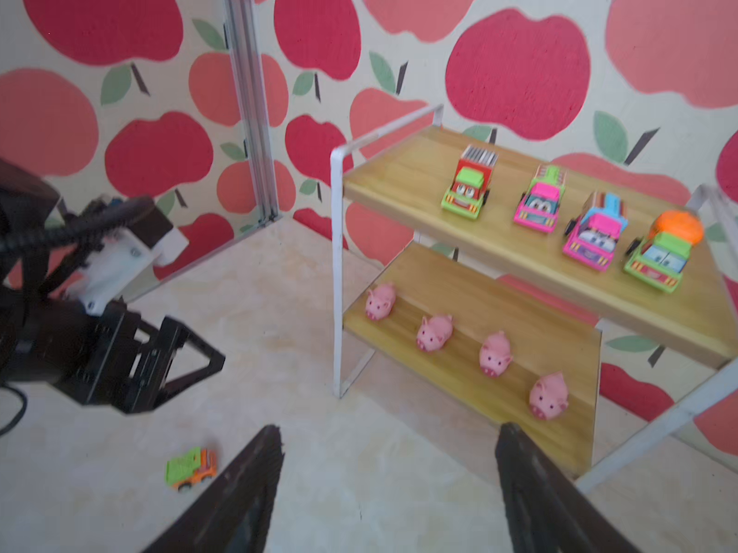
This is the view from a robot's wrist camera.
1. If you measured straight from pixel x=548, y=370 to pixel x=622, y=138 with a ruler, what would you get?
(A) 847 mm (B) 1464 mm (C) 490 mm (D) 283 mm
D
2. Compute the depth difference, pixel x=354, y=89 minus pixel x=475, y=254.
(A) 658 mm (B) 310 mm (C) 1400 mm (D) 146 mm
B
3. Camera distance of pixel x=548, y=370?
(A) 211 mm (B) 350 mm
B
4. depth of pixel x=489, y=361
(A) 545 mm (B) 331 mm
B
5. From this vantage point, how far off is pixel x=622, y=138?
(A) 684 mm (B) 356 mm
B
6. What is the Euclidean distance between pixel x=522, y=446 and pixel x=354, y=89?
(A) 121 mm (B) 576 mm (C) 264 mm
B
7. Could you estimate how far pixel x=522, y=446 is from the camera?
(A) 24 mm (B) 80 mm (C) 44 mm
B
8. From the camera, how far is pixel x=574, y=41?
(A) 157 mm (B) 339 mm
B
